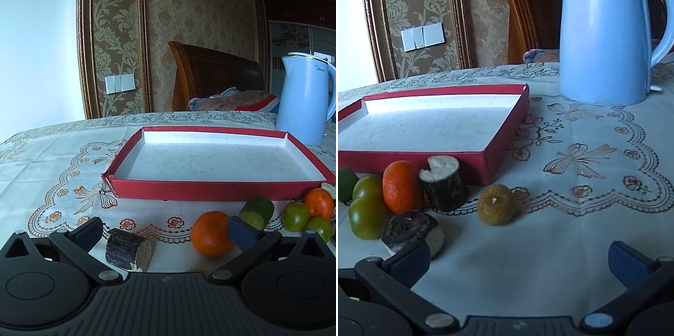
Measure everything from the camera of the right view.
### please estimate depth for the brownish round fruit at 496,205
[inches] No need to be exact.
About 7 in.

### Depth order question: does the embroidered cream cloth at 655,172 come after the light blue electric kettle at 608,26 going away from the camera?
No.

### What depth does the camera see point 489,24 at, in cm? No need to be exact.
About 117 cm.

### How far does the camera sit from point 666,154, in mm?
About 250 mm.

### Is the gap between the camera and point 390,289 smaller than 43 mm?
No.

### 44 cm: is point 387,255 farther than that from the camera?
No.

